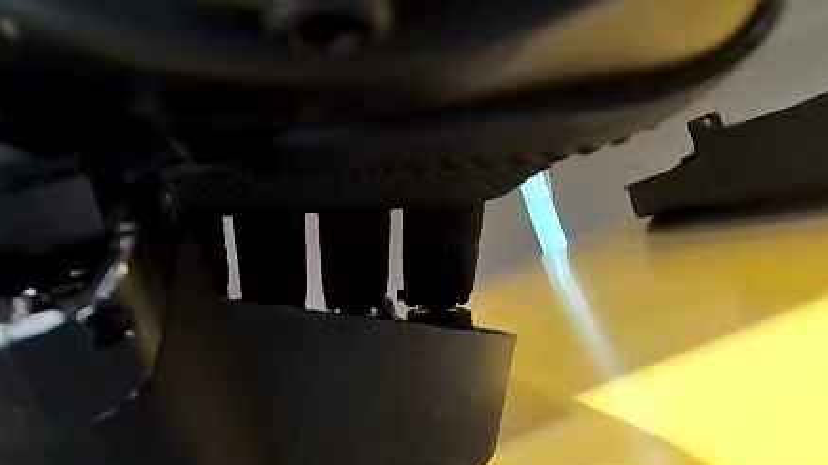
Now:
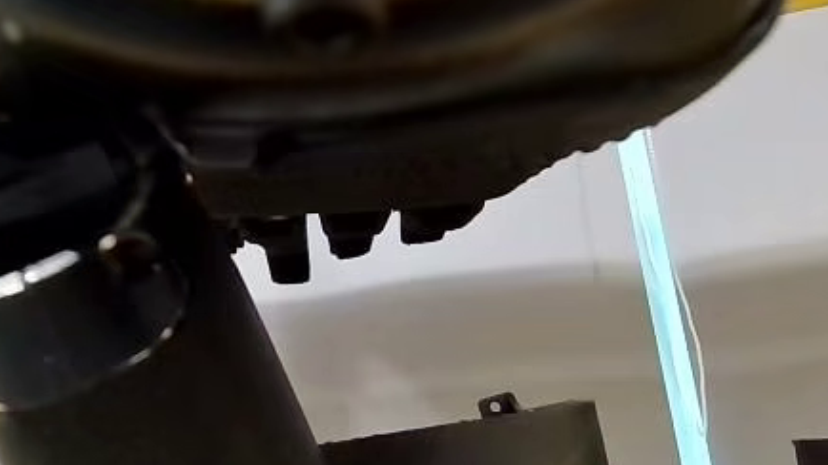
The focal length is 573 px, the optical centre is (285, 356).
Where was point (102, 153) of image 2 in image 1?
on the gripper
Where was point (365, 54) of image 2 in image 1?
on the gripper
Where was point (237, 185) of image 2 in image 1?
on the gripper
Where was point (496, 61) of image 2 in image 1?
on the gripper
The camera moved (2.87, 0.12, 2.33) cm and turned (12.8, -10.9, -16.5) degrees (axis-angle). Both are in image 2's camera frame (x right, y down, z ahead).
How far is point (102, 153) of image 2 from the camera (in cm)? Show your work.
Same point in image 1: it moves with the camera, so can't triangulate
Depth by eye ≈ 5.5 cm
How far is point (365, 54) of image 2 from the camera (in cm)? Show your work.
Same point in image 1: it moves with the camera, so can't triangulate
Depth by eye ≈ 5.0 cm
